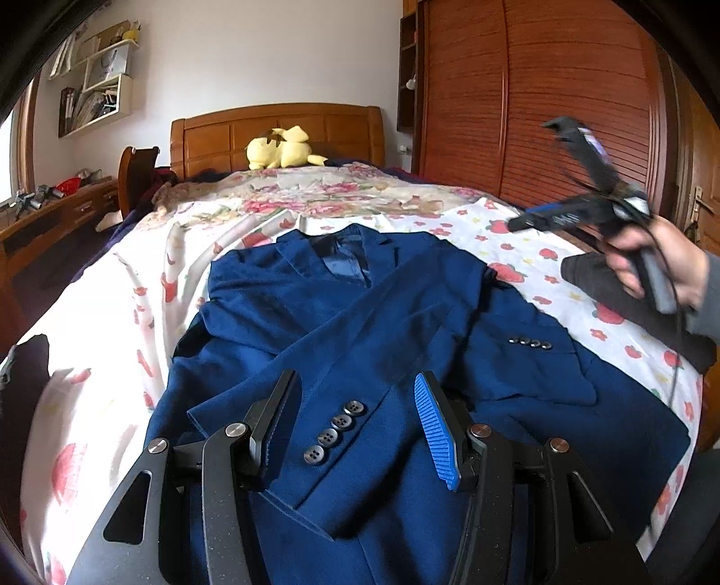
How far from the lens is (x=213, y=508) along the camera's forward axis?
42 mm

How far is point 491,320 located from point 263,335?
0.744ft

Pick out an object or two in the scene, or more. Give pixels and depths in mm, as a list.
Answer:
- wooden headboard [279, 114]: 1339 mm

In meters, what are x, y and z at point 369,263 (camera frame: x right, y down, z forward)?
(0.019, -0.058, 0.383)

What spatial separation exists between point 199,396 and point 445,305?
0.801 ft

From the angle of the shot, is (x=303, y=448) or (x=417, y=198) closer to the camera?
(x=303, y=448)

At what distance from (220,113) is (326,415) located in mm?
1802

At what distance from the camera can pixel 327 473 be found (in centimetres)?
12.9

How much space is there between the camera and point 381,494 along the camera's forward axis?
0.121 meters

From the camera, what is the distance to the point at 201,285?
333 millimetres

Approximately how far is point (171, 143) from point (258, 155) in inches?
24.14

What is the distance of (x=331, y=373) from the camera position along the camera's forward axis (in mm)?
198

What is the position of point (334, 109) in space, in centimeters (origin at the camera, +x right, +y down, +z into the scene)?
(-13.0, -119.1, 140.6)

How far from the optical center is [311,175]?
123.6 centimetres

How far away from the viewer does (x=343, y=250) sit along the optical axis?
414mm

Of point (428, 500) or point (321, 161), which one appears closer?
point (428, 500)

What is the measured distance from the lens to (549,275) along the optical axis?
1.256ft
